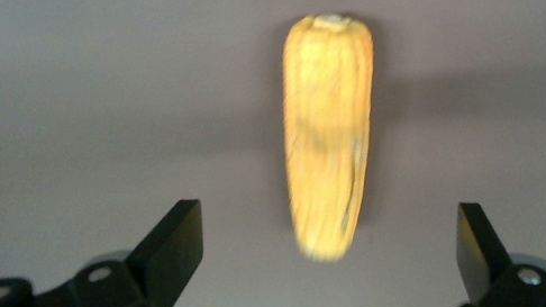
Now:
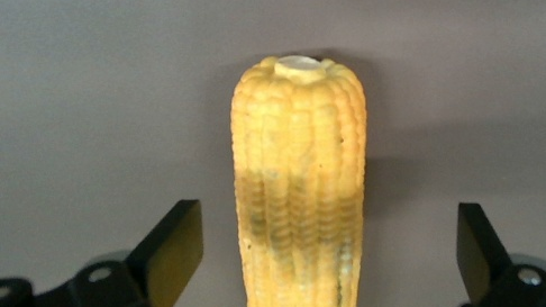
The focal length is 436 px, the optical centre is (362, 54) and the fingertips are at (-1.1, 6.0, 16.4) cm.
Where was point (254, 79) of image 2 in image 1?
[301, 29]
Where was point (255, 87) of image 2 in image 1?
[302, 33]
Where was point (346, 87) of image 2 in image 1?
[361, 35]
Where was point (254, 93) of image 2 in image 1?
[302, 38]
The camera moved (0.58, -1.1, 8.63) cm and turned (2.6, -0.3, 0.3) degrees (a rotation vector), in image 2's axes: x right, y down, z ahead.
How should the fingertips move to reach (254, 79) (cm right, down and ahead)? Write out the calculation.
Match in image 1: (301, 29)
Lens distortion: small
Corrected for the turn = (301, 29) rotated by (-2.6, 0.3, -0.3) degrees = (303, 49)
Disparity in x = 303 − 254 = 49 px
Pixels from centre = 303 − 362 = -59 px
Depth = (focal length × move right − pixels from centre × move ahead) / disparity = (436 × 0.58 − (-59) × 8.63) / 49 = (252.88 − (-509.17)) / 49 = 762.05 / 49 = 15.6 cm
Right of the camera = (x − centre x) × depth / focal length = (254 − 362) × 15.6 / 436 = -3.9 cm
Down from the camera = (y − centre y) × depth / focal length = (79 − 54) × 15.6 / 436 = 0.9 cm
From the fingertips = (right, down, depth) − fingertips = (-3.9, 0.9, 15.6) − (-1.1, 6.0, 16.4) = (-2.8, -5.1, -0.8) cm
Between the fingers? no
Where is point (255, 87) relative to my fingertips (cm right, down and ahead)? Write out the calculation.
Match in image 1: (302, 33)
Lens distortion: small
Corrected for the turn = (302, 33) rotated by (-2.6, 0.3, -0.3) degrees = (304, 53)
Disparity in x = 304 − 255 = 49 px
Pixels from centre = 304 − 362 = -58 px
Depth = (focal length × move right − pixels from centre × move ahead) / disparity = (436 × 0.58 − (-58) × 8.63) / 49 = (252.88 − (-500.54)) / 49 = 753.42 / 49 = 15.4 cm
Right of the camera = (x − centre x) × depth / focal length = (255 − 362) × 15.4 / 436 = -3.8 cm
Down from the camera = (y − centre y) × depth / focal length = (87 − 54) × 15.4 / 436 = 1.2 cm
From the fingertips = (right, down, depth) − fingertips = (-3.8, 1.2, 15.4) − (-1.1, 6.0, 16.4) = (-2.7, -4.8, -1.0) cm
Between the fingers? no
